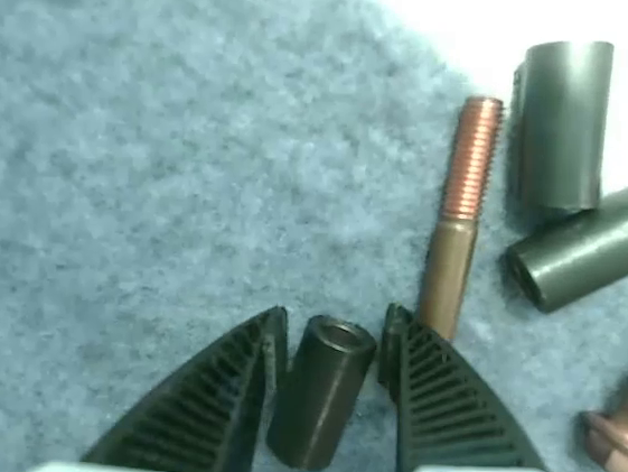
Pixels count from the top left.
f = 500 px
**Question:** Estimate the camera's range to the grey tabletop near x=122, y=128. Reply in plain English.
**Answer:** The camera is separated from the grey tabletop near x=122, y=128 by 4.7in.

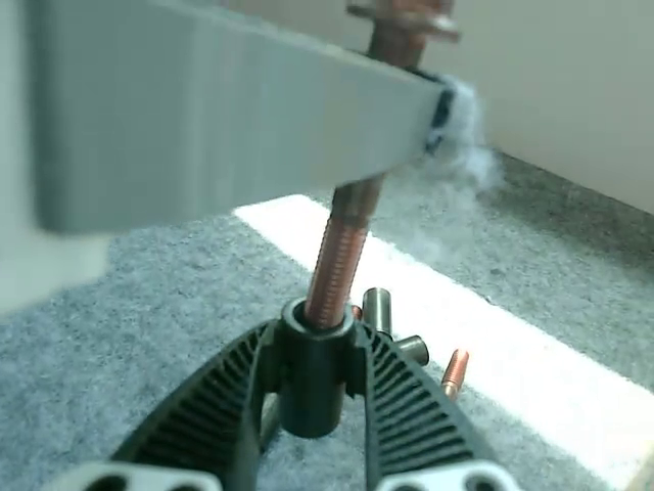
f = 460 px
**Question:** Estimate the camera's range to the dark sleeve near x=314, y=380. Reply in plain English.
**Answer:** The camera is separated from the dark sleeve near x=314, y=380 by 4.4in.

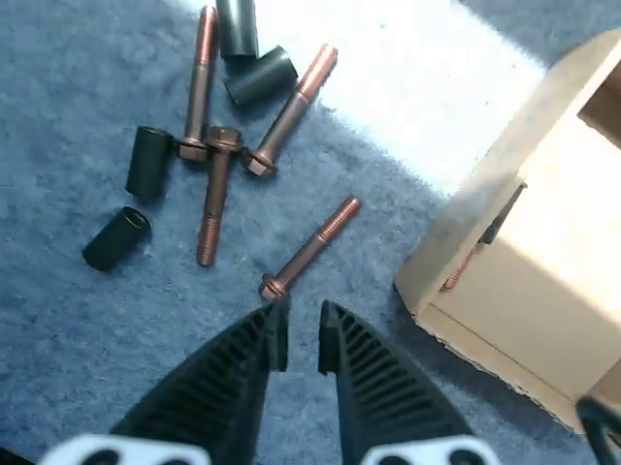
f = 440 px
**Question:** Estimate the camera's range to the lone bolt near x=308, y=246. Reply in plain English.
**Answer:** The camera is separated from the lone bolt near x=308, y=246 by 9.4in.

